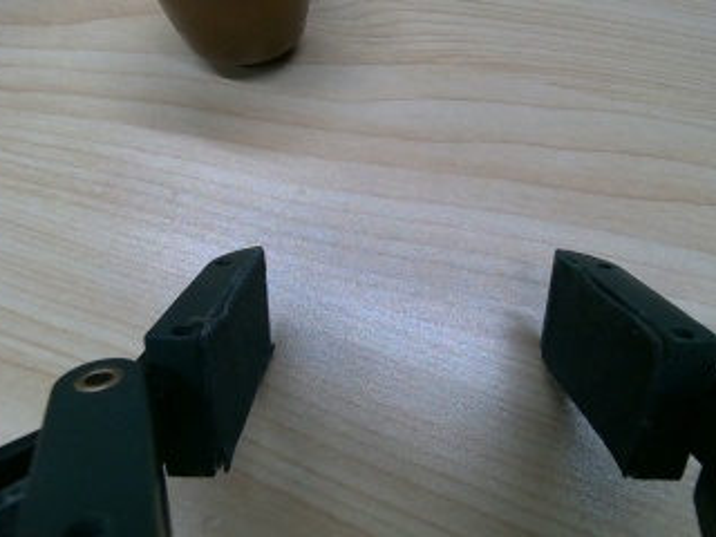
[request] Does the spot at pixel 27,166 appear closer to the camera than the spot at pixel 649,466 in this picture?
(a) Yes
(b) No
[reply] (b)
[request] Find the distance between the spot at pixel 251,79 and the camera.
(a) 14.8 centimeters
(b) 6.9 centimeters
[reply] (a)
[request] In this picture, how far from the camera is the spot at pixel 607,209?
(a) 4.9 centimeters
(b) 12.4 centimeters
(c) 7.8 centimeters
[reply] (b)
